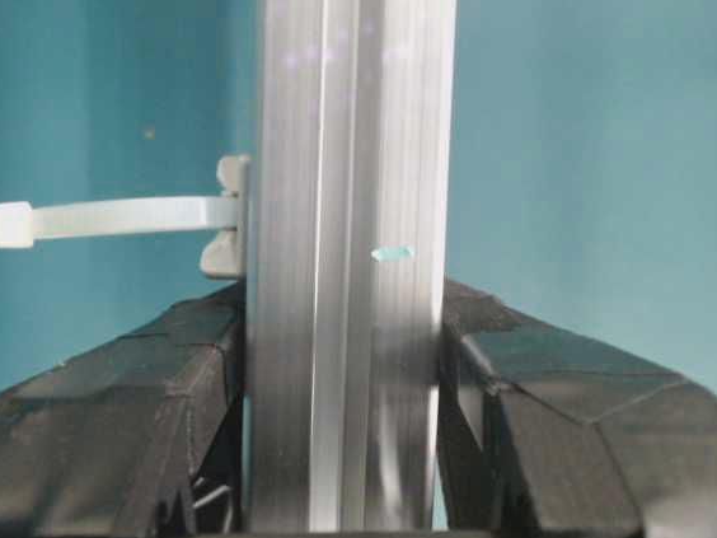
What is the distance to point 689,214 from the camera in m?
0.30

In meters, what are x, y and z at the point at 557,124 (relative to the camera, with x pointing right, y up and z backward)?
(0.073, 0.053, -0.297)

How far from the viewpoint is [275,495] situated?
11.7 cm

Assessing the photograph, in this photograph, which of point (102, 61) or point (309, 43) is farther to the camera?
point (102, 61)

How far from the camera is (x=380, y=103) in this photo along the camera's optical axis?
11.2cm

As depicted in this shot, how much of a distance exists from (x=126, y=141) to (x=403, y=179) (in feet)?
0.68

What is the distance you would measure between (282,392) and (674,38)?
23.5 centimetres

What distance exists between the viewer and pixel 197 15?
0.947ft

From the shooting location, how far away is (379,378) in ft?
0.38

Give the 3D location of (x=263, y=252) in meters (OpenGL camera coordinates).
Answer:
(-0.013, 0.002, -0.113)

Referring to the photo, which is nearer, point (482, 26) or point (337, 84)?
point (337, 84)

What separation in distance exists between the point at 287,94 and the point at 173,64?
19.6 centimetres

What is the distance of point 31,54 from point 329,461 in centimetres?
23.2

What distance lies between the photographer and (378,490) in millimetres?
117

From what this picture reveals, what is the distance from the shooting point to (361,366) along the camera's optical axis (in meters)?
0.12

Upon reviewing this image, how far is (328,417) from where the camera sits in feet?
0.38

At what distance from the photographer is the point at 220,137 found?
297 mm

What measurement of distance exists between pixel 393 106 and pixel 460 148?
191mm

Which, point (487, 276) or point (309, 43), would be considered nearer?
point (309, 43)

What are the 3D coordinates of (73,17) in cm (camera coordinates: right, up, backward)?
(-10.3, 9.1, -28.8)

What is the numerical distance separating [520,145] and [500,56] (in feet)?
0.11
